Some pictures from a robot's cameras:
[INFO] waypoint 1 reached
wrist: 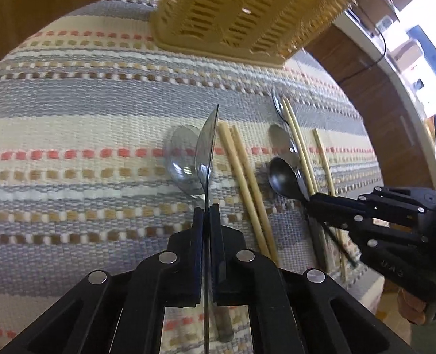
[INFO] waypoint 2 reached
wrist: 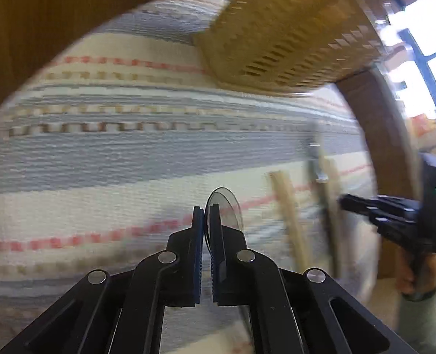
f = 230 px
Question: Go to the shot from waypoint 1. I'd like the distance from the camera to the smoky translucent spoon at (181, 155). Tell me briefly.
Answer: Somewhere near 16.5 cm.

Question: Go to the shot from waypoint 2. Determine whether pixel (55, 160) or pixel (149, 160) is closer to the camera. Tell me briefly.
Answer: Pixel (55, 160), it seems.

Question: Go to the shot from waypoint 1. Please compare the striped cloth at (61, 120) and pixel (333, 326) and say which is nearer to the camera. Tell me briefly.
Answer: Should be pixel (333, 326).

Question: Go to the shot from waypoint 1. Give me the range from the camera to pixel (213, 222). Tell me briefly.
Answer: Approximately 10.7 cm.

